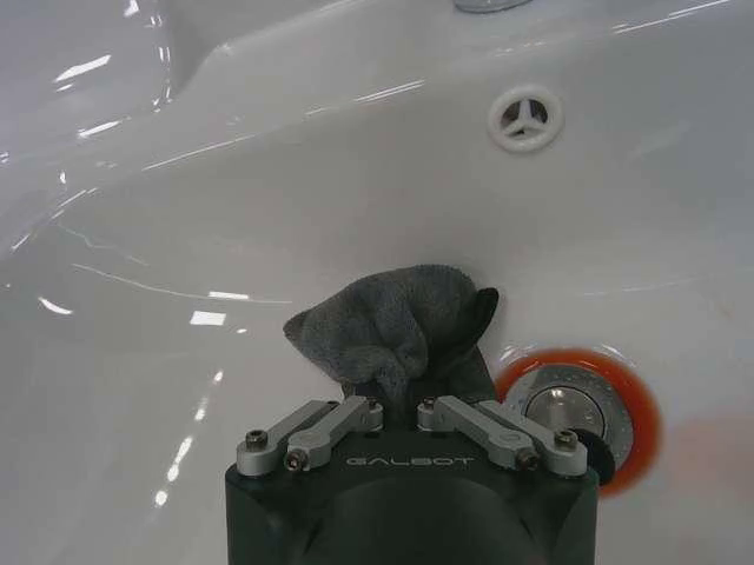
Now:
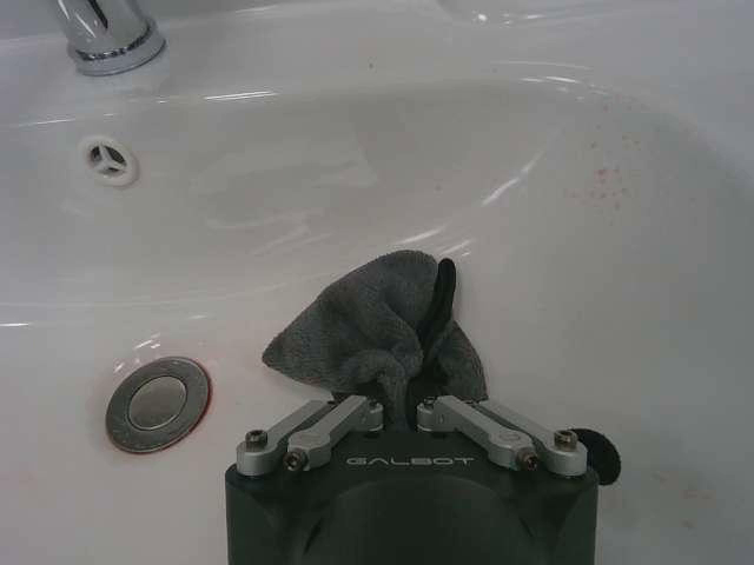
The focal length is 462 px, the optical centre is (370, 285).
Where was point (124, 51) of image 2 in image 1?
out of view
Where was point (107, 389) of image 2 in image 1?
hidden
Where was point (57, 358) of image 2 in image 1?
hidden
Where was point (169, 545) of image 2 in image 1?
out of view
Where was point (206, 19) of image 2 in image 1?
out of view
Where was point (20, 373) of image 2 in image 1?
hidden
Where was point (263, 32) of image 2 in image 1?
out of view
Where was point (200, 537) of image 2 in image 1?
out of view
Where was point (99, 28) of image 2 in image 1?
out of view
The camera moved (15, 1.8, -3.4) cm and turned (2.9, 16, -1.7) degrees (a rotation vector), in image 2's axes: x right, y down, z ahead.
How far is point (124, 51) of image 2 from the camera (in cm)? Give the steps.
In image 1: out of view, so can't triangulate
Depth ≈ 23.5 cm
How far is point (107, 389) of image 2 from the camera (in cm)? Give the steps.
In image 1: hidden, so can't triangulate
Depth ≈ 27.1 cm
